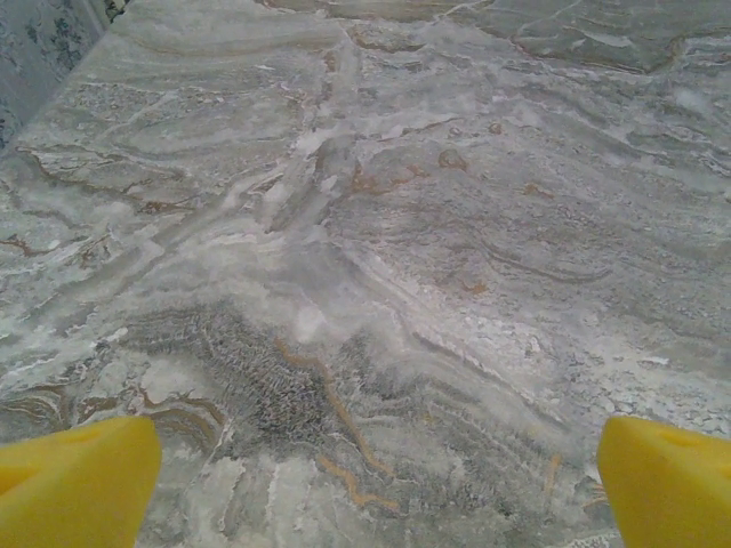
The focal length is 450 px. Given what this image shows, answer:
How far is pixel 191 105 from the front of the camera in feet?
0.83

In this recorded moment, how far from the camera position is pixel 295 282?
0.592 feet

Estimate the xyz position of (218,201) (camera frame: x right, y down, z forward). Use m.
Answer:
(-0.071, -0.034, 0.208)

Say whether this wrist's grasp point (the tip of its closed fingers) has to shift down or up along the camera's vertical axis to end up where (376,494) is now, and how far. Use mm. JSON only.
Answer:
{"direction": "down", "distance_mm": 31}

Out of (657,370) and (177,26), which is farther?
(177,26)

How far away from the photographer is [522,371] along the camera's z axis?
155 millimetres

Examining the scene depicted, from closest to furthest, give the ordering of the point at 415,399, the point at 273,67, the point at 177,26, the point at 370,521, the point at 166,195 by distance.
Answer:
1. the point at 370,521
2. the point at 415,399
3. the point at 166,195
4. the point at 273,67
5. the point at 177,26

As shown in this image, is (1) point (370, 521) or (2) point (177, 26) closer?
(1) point (370, 521)

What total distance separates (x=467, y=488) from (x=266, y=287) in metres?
0.10

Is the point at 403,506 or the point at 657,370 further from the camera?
the point at 657,370

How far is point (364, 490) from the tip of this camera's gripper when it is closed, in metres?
0.05

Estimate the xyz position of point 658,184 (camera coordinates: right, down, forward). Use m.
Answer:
(0.133, -0.042, 0.205)

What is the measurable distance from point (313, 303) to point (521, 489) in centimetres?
9.5

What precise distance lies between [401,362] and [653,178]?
15.1 cm

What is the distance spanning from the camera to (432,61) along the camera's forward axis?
0.27 metres

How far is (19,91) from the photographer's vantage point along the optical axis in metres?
0.32

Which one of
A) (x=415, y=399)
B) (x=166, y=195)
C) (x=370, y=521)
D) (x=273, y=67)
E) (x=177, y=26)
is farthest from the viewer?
(x=177, y=26)

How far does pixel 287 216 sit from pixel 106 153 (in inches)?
4.40

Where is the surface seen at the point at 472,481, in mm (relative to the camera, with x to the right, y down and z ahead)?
(31, 63, 135)

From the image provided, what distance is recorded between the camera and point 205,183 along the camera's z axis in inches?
8.51

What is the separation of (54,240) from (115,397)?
0.09 m

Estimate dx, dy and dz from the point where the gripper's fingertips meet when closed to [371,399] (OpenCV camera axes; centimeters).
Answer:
(-0.1, 0.7, 5.9)

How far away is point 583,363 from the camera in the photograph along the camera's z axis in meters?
0.16

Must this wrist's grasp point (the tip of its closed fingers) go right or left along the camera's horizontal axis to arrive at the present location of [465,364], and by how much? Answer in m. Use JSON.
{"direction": "right", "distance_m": 0.032}

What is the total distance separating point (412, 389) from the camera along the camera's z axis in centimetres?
15.3

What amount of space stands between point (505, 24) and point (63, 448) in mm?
327

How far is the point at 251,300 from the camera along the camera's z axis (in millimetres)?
176
